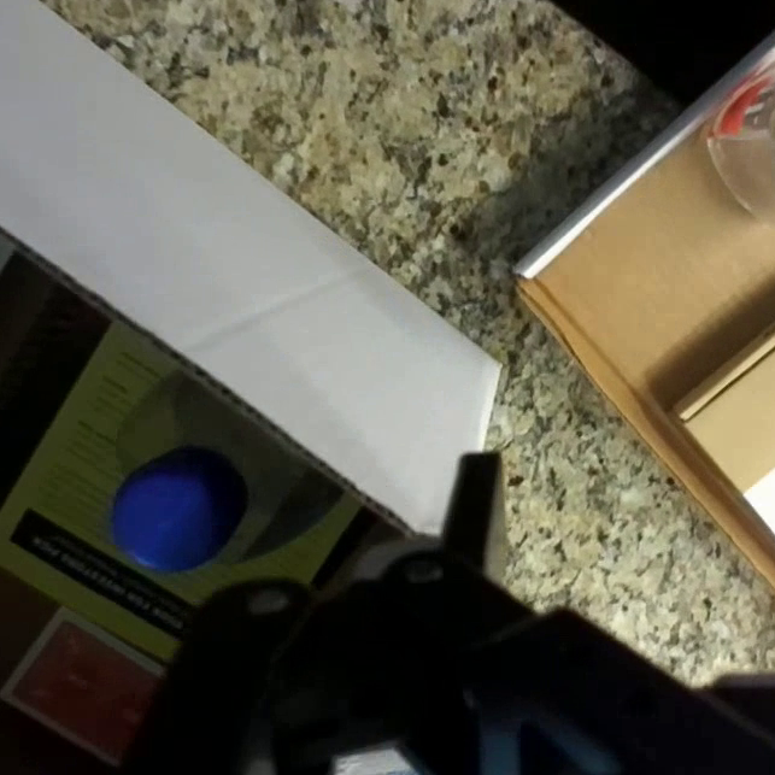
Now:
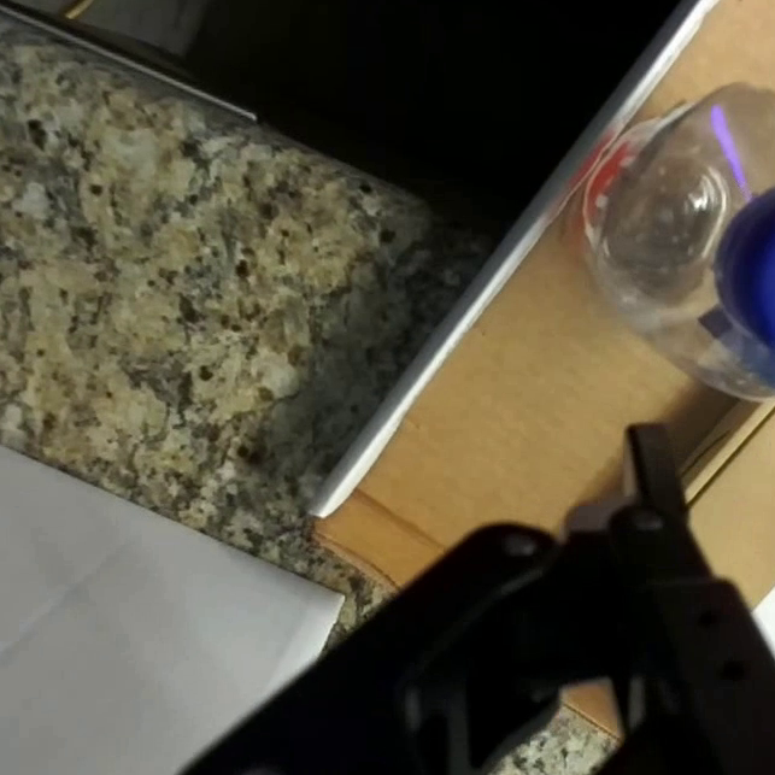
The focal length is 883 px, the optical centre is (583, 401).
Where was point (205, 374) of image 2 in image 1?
[442, 160]
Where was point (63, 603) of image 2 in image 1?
[347, 278]
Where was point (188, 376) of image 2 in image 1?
[429, 160]
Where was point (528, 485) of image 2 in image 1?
[666, 302]
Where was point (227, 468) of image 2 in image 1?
[438, 240]
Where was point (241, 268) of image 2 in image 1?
[492, 82]
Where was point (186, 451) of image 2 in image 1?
[411, 220]
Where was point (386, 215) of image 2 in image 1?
[609, 65]
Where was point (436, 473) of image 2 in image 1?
[599, 277]
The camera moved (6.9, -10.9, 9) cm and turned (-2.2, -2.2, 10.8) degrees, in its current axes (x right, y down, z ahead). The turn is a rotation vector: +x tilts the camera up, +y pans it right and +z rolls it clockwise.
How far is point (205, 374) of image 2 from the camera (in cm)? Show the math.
In image 1: (442, 160)
Lens distortion: small
Without the rotation = (442, 160) rotated by (2.2, 2.2, -10.8) degrees = (429, 153)
Disparity in x = 429 - 205 = 224 px
Pixels from centre = 429 - 583 = -154 px
Depth = (focal length * move right - pixels from centre * move ahead) / disparity = (883 * 6.9 - (-154) * 9) / 224 = (6092.7 - (-1386)) / 224 = 7478.7 / 224 = 33.4 cm
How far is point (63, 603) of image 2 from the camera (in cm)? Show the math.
In image 1: (347, 278)
Lens distortion: small
Without the rotation = (347, 278) rotated by (2.2, 2.2, -10.8) degrees = (360, 288)
Disparity in y = 288 - 603 = -315 px
Pixels from centre = 288 - 401 = -113 px
Depth = (focal length * move down - pixels from centre * move ahead) / disparity = (883 * (-10.9) - (-113) * 9) / (-315) = (-9624.7 - (-1017)) / (-315) = -8607.7 / (-315) = 27.3 cm
